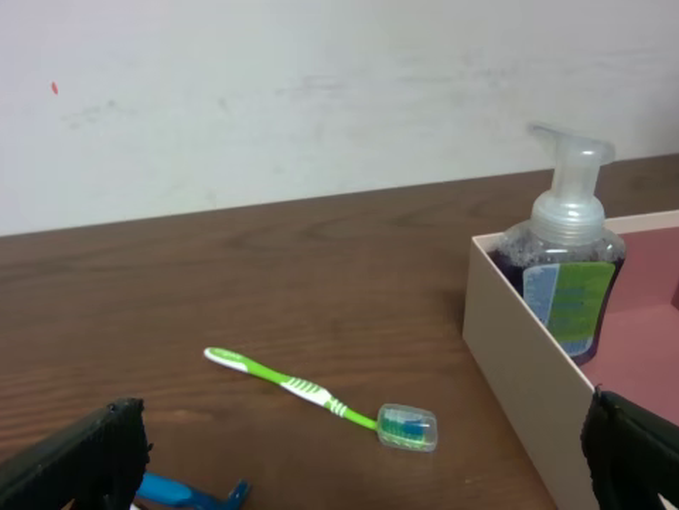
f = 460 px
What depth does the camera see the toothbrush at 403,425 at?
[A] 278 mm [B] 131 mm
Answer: A
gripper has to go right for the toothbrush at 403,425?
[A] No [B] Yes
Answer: B
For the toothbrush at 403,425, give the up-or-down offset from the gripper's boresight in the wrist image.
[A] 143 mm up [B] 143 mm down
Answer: B
